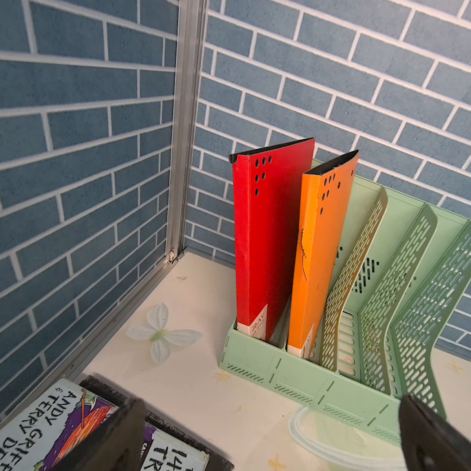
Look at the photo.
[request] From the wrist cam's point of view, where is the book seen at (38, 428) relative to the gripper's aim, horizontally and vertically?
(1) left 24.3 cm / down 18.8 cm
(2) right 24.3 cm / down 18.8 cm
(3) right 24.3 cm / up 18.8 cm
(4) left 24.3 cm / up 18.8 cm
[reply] 1
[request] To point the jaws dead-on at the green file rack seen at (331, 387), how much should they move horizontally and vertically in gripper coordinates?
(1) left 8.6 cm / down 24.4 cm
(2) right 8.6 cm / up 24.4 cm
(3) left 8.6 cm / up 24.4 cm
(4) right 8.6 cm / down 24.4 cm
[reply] 4
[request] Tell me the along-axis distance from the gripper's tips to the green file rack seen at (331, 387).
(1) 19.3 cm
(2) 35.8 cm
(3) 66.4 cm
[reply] 1
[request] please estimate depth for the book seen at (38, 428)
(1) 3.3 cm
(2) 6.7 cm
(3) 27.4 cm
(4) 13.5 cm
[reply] 3
